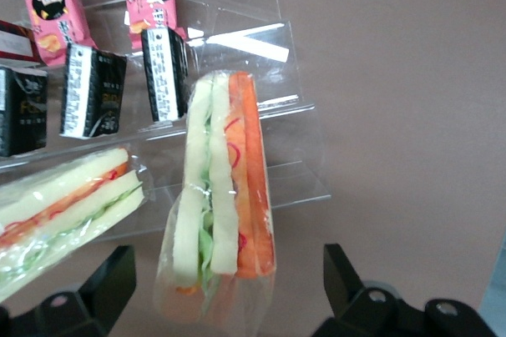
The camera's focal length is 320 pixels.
Once the photo is flipped top to bottom, which side of the frame holds the sandwich located at [40, 216], right or left?
Options: left | right
left
Suppose the black packet located at [13, 93] gets flicked horizontally so it crosses the whole picture before leaving. Does it go left or right?
Options: right | left
right
Moving the black packet located at [13, 93] away from the photo's centre by pulling: which side is the puller on, left or right?
Options: right | left
left
Suppose the image is mirrored across its horizontal midline. Is the sandwich located at [40, 216] then left or right of centre?
Options: right | left
left
